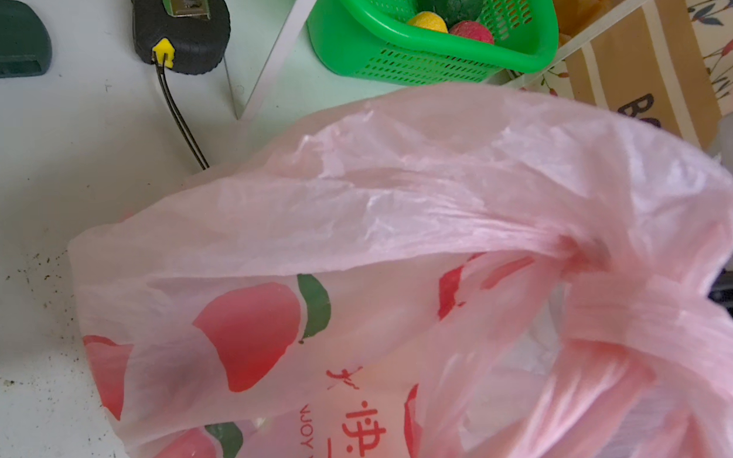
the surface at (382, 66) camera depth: 0.378 meters
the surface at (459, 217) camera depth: 0.112 meters
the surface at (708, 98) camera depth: 0.364 meters
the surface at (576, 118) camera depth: 0.101 meters
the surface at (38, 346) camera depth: 0.205 meters
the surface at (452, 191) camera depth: 0.110 meters
